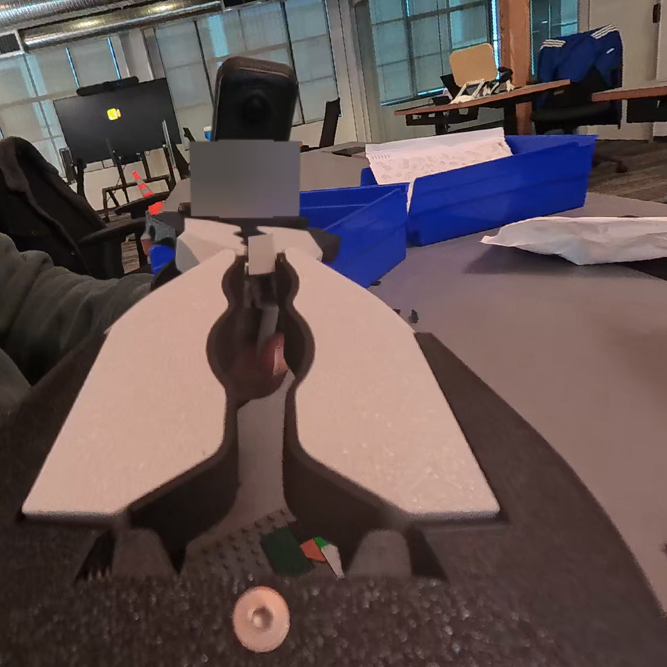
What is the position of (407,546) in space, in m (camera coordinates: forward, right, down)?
(0.066, 0.009, 0.027)

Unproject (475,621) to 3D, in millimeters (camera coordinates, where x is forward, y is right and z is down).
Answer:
(56, 14, 29)

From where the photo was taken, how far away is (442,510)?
0.229 ft

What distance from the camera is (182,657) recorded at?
0.159ft

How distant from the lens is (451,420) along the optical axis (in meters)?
0.082

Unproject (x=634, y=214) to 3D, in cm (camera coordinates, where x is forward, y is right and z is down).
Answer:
(69.2, 39.3, -16.6)

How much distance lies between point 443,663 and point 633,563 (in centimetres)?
3.1

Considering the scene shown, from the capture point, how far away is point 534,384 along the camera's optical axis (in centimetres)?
37.5

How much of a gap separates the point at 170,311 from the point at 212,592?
0.059 meters

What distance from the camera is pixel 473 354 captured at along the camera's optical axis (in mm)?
423

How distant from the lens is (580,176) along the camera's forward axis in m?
0.738

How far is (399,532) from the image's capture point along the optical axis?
0.068m

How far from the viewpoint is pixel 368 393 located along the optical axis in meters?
0.085

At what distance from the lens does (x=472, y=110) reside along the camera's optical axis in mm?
3387

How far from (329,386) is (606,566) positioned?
0.043m
